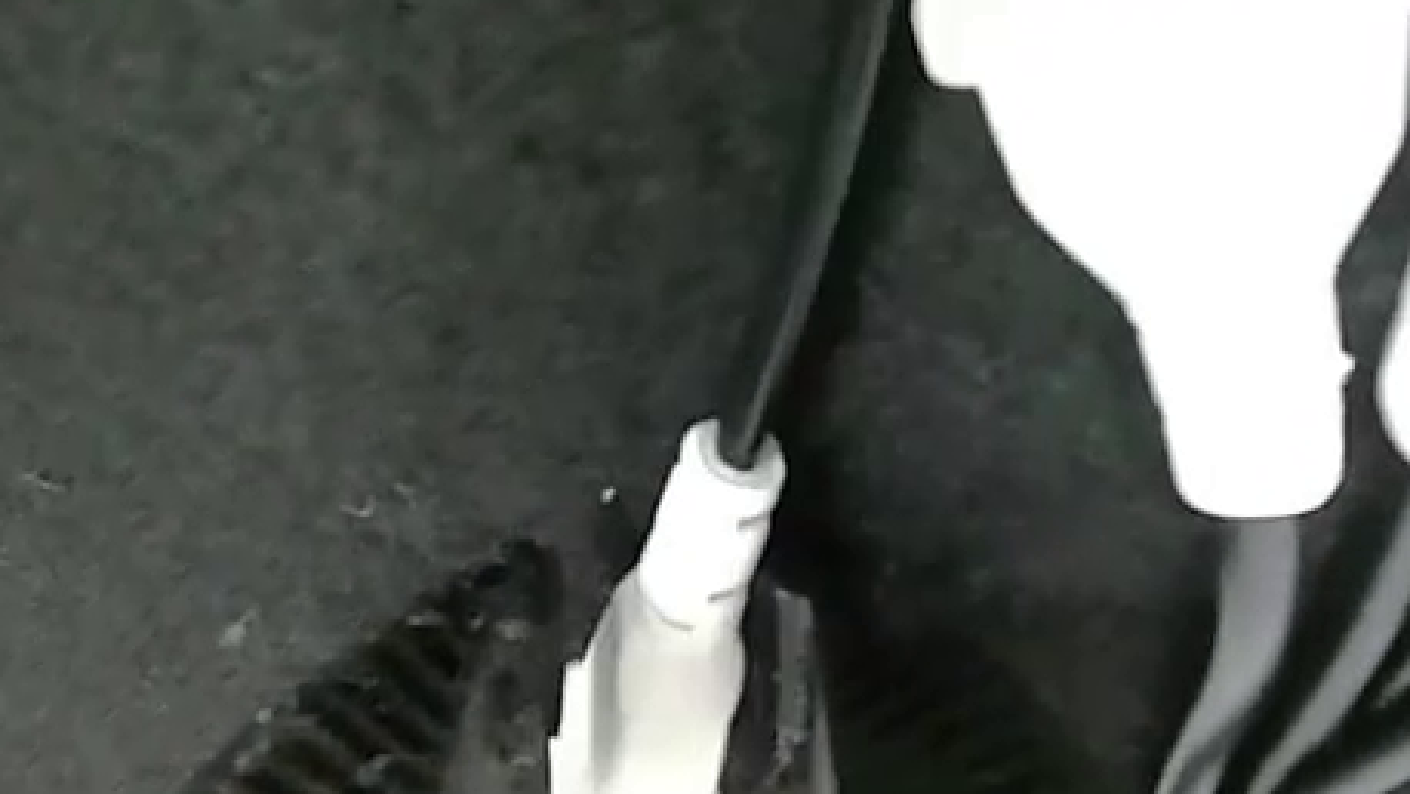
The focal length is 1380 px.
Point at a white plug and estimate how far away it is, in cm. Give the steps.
Pixel: (1186, 69)
Edge pixels: (940, 81), (1381, 181)
Size in the image = sqrt((1381 - 940)^2 + (181 - 81)^2) = 452 px
Real size ≈ 2.6 cm
Distance = focal length * real size / size in the image = 1380 * 2.6 / 452 = 7.9 cm
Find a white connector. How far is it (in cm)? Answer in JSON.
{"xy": [654, 690], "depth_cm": 11.7}
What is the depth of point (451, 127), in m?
0.098
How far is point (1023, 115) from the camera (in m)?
0.079
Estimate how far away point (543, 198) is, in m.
0.100
